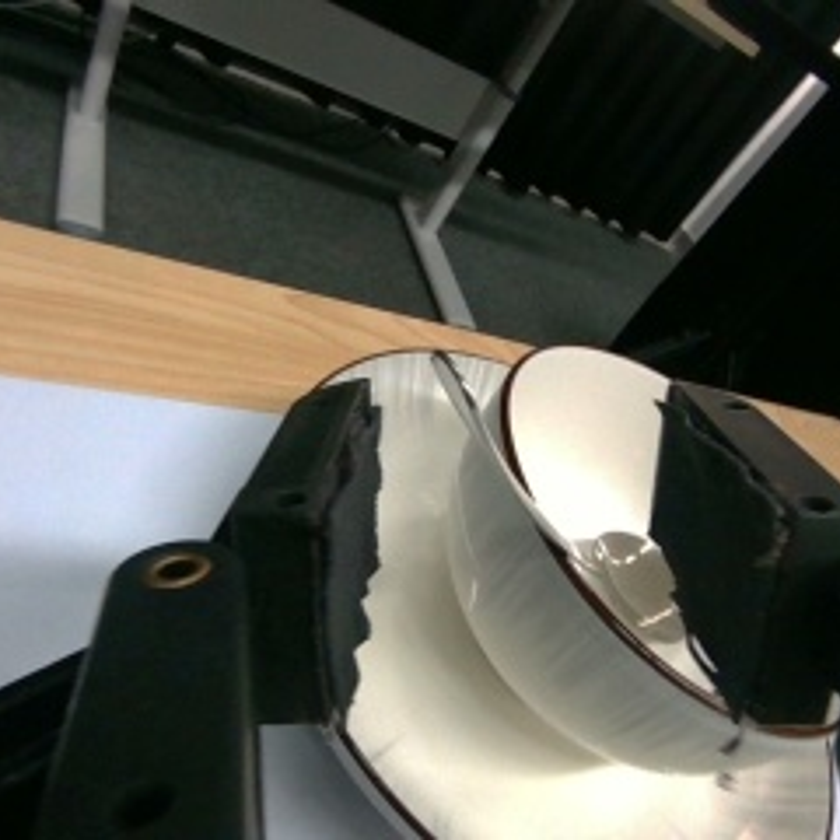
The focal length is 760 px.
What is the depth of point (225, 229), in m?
1.433
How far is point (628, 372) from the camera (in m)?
0.225
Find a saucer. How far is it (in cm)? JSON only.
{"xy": [460, 761], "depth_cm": 18.0}
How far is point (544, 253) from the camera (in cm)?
214.1
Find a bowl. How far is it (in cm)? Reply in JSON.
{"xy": [600, 670], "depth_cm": 15.0}
